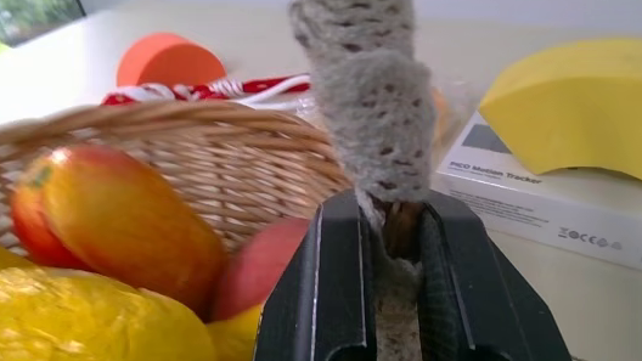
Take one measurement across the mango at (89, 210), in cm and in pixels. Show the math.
Real span ~ 8.1 cm
Endpoints: (15, 187), (226, 252)
Span in pixels = sqrt((226 - 15)**2 + (252 - 187)**2) = 221 px
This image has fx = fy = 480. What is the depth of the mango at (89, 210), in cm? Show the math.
Depth = focal length * real span / span in pixels = 480 * 8.1 / 221 = 17.6 cm
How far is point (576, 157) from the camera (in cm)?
24.6
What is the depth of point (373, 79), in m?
0.069
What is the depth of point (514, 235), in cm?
27.5
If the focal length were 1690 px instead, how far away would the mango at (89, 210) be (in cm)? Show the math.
Depth = focal length * real span / span in pixels = 1690 * 8.1 / 221 = 61.9 cm
